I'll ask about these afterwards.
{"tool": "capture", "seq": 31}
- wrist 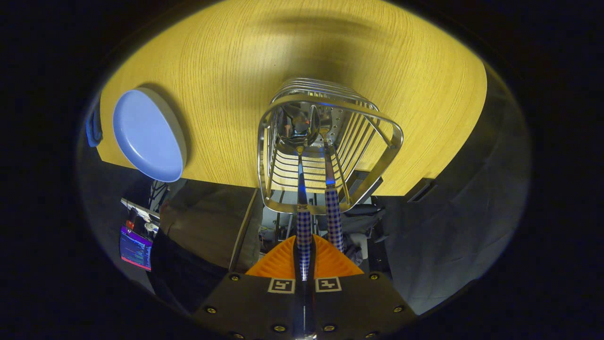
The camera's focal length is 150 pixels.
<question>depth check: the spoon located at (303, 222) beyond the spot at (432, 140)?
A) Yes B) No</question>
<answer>B</answer>
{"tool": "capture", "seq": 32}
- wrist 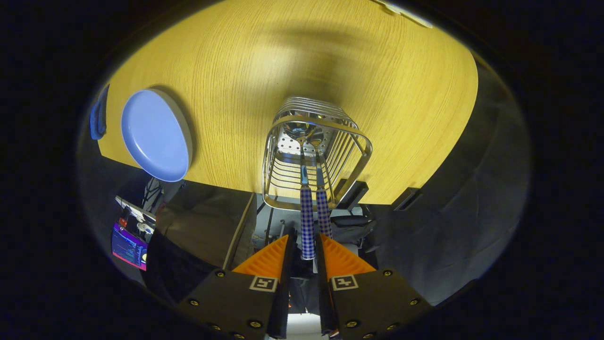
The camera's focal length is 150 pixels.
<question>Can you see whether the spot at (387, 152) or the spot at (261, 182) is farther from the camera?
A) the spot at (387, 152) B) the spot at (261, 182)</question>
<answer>B</answer>
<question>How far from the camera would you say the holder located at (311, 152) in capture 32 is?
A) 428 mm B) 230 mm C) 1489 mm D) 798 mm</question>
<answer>B</answer>
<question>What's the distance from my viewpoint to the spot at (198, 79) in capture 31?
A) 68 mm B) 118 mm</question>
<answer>B</answer>
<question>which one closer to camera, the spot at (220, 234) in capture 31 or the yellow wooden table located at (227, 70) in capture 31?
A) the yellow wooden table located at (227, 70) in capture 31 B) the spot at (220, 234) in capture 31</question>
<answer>A</answer>
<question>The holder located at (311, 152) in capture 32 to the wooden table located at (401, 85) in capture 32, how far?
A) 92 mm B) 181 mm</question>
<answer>B</answer>
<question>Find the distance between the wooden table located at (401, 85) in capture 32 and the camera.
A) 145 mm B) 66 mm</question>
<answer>A</answer>
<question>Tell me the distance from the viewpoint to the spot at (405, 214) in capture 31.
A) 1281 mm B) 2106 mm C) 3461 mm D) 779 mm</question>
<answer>D</answer>
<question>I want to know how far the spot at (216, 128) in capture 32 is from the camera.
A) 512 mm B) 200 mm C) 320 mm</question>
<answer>B</answer>
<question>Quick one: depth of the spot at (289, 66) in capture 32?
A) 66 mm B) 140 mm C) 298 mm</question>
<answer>B</answer>
